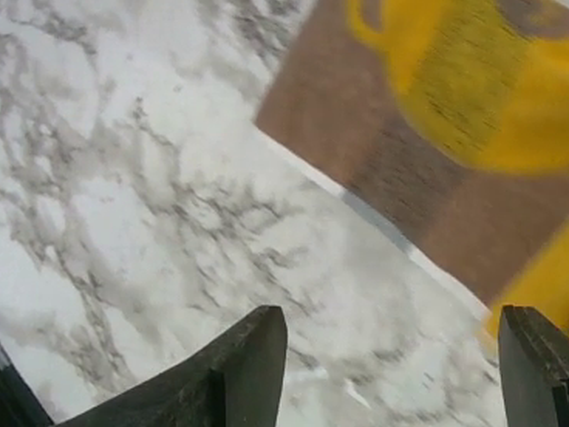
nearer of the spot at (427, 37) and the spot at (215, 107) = The spot at (427, 37)
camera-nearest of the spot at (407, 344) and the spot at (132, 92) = The spot at (407, 344)
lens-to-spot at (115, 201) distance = 469 mm
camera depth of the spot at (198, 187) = 417 mm
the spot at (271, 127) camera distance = 351 mm
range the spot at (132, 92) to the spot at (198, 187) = 94 mm
